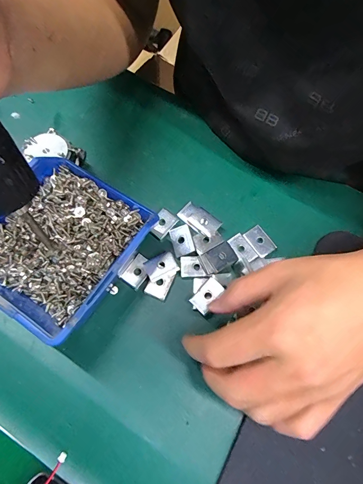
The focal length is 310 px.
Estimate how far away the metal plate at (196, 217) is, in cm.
29.5
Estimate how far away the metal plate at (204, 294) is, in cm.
26.6
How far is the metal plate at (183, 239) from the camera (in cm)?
28.4
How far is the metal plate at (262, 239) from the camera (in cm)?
29.1
